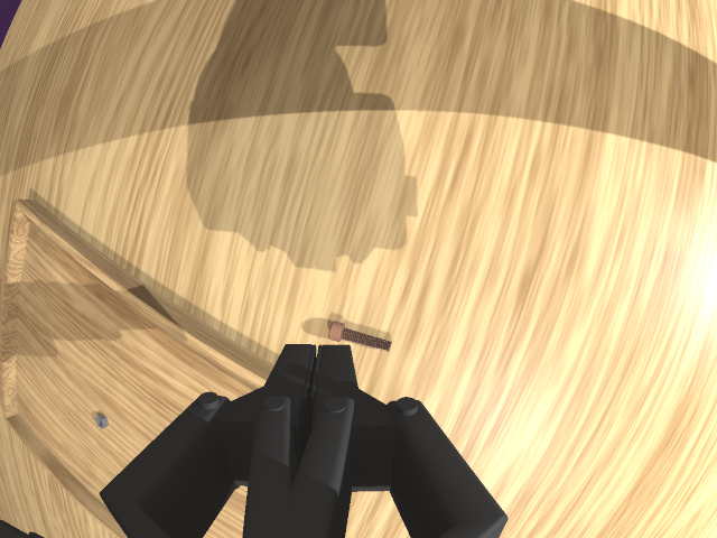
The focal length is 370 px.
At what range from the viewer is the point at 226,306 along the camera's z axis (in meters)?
0.189

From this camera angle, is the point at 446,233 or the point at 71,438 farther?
the point at 71,438

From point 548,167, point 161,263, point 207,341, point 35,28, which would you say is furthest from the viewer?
point 35,28

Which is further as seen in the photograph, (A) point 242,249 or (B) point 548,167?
(A) point 242,249

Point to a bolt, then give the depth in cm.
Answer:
(356,336), 16.9 cm

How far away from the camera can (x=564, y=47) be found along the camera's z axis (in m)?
0.146

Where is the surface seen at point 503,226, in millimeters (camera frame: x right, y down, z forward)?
(67, -19, 160)

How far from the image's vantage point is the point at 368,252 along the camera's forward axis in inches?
6.80

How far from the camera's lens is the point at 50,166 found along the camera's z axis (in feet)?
0.702

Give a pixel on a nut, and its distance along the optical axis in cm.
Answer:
[101,420], 20.8 cm

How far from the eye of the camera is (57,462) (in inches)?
9.29

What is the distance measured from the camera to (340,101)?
0.170 m

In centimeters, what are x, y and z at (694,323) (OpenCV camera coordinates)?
(18.4, 3.0, 14.2)

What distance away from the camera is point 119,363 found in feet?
0.673

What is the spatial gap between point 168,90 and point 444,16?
0.166 metres

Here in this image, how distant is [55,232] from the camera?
192 mm

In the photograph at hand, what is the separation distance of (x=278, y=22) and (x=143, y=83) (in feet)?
0.323

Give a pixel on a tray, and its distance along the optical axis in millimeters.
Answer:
(103, 362), 208 millimeters

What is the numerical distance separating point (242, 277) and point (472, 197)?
12.1cm

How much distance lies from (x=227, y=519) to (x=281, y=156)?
0.762ft
